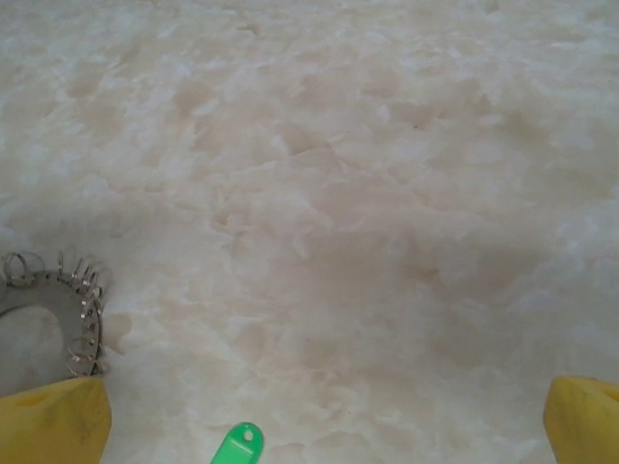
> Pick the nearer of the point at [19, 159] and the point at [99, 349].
The point at [99, 349]
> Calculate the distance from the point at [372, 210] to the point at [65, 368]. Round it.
9 in
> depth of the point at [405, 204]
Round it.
12 in
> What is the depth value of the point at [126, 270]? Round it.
13 in
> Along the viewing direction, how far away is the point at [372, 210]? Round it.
12 in
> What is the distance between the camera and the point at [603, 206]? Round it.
11 in
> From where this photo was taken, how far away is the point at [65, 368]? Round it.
12 in
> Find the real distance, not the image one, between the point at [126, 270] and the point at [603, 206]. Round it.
13 in
